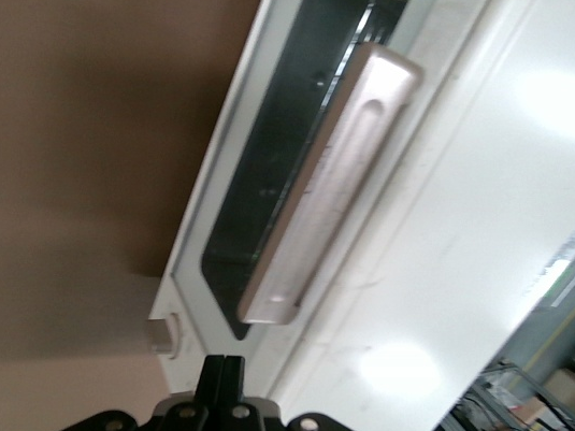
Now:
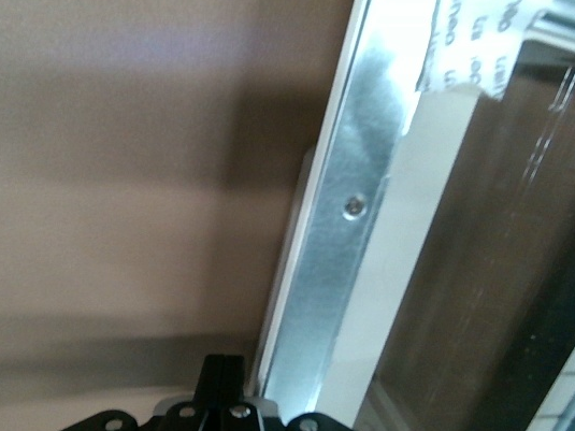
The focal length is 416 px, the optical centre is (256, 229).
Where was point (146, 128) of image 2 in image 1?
out of view
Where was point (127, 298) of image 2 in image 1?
out of view
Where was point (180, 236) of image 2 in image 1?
out of view
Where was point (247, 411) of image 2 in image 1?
on the gripper
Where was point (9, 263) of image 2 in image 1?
out of view
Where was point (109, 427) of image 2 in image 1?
on the gripper
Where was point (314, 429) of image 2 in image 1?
on the gripper
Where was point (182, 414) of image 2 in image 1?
on the gripper
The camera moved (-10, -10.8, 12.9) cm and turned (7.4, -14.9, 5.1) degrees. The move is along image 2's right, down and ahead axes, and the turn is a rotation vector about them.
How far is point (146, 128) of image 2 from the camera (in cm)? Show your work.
In image 1: out of view, so can't triangulate
Estimated depth ≈ 12.6 cm
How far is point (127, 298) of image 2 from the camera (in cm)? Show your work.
In image 1: out of view, so can't triangulate
Estimated depth ≈ 14.6 cm
